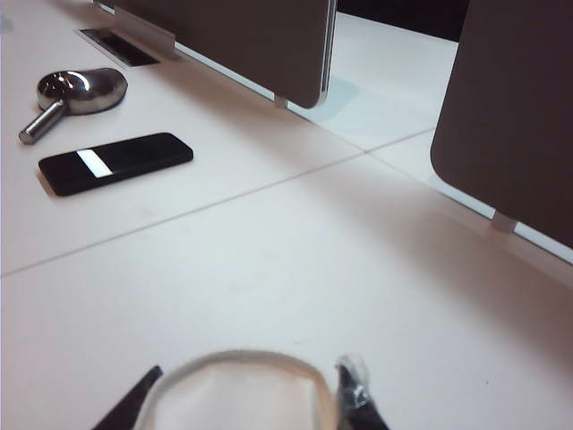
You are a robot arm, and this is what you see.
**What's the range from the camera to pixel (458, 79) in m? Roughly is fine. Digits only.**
0.41

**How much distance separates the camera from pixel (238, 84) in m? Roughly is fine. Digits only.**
0.76

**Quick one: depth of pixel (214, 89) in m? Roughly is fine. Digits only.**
0.73

